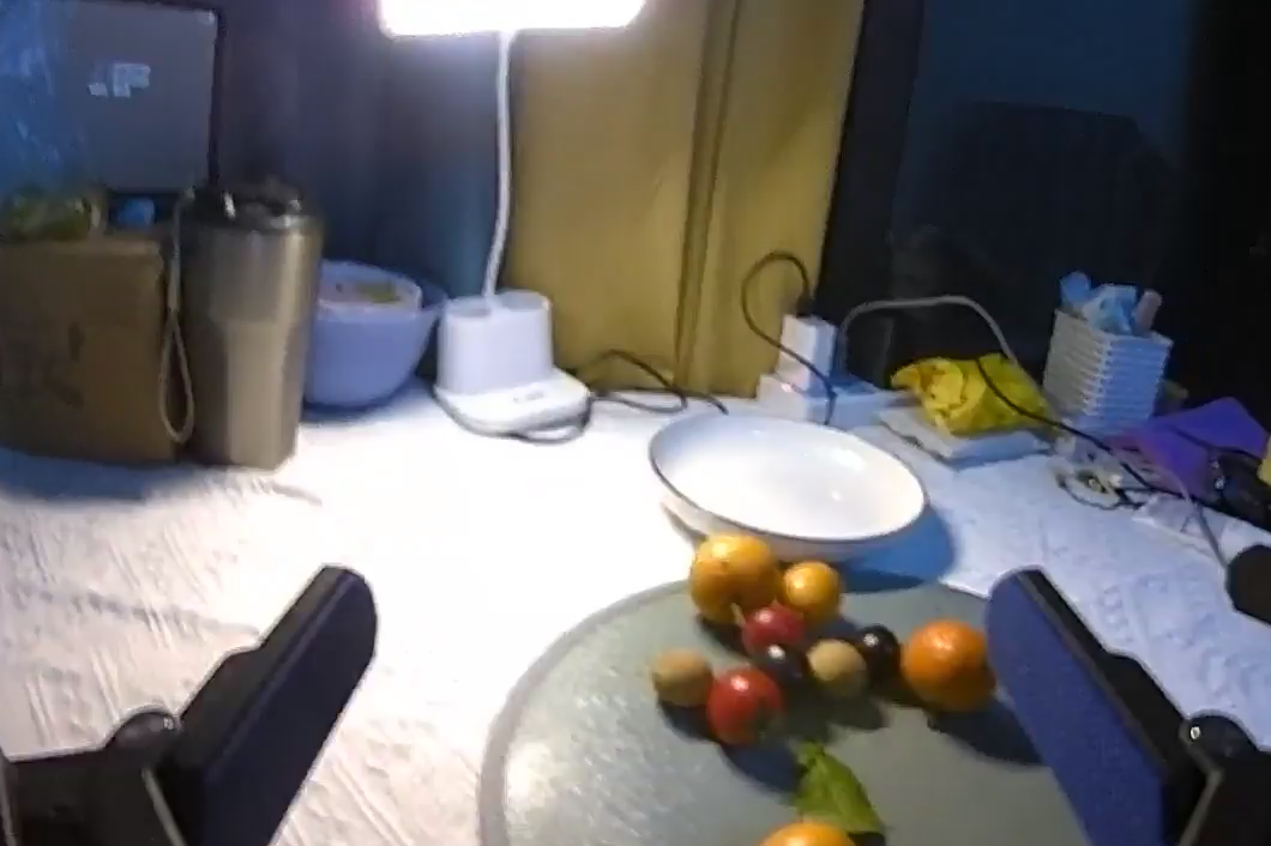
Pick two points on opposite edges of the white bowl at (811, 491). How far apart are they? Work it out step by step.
True size ≈ 17.4 cm
Edges: (649, 452), (915, 521)
Size in the image = √((915 − 649)² + (521 − 452)²) = 275 px
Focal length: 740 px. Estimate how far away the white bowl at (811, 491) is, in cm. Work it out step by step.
Depth = focal length × true size ÷ size in the image = 740 × 17.4 ÷ 275 = 46.8 cm
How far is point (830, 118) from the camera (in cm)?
55.0
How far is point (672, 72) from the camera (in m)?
0.513
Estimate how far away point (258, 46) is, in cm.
47.5
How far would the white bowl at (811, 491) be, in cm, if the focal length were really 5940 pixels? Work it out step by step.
Depth = focal length × true size ÷ size in the image = 5940 × 17.4 ÷ 275 = 375.8 cm
